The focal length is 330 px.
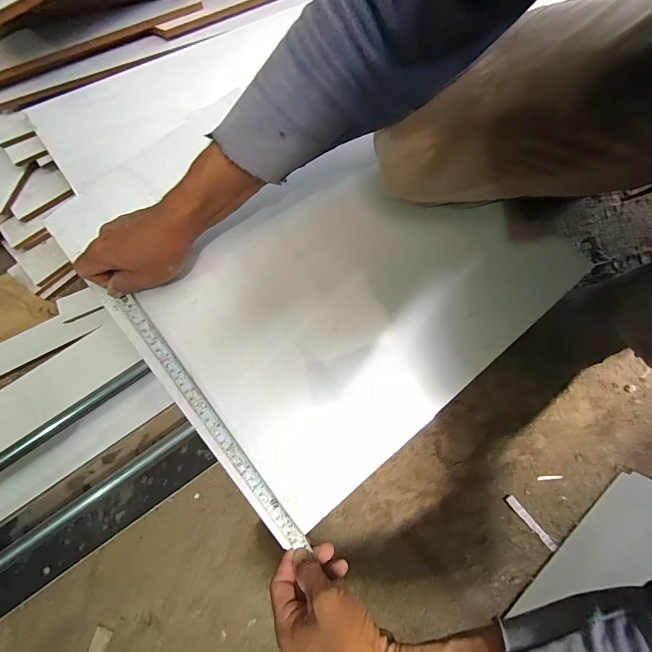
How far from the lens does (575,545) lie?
1.481 feet

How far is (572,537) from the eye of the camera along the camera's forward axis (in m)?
0.46

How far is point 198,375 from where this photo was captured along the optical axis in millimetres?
381

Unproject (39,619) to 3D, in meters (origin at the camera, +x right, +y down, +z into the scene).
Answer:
(-0.382, 0.392, 0.447)

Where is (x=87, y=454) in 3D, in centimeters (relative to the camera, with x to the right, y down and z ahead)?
(-31.3, 16.8, 44.0)

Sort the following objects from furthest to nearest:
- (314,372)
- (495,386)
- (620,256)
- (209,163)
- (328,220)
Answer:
(620,256) > (495,386) > (328,220) > (314,372) > (209,163)

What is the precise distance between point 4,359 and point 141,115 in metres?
0.41

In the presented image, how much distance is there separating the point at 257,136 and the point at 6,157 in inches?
17.94

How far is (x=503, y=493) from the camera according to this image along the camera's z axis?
48.3cm

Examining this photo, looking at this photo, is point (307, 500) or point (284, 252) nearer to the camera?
point (307, 500)

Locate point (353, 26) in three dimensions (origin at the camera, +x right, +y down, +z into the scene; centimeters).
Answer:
(2.0, -22.2, 24.9)

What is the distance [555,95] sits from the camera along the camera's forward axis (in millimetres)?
289

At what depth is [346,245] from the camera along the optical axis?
423mm

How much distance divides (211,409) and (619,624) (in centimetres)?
38.5

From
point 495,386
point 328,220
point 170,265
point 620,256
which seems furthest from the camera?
point 620,256

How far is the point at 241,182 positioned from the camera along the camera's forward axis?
0.32 m

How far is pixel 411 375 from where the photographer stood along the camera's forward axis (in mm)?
388

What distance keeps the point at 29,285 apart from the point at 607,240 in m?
0.92

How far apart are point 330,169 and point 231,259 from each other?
0.588 feet

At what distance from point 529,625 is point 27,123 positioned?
78.5cm

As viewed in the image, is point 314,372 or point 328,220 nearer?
point 314,372

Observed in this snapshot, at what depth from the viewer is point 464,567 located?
1.521 feet

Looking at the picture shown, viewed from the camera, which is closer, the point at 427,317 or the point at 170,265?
the point at 170,265
